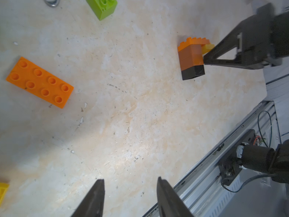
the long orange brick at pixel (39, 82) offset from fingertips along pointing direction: 85 mm
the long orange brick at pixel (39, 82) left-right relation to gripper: left
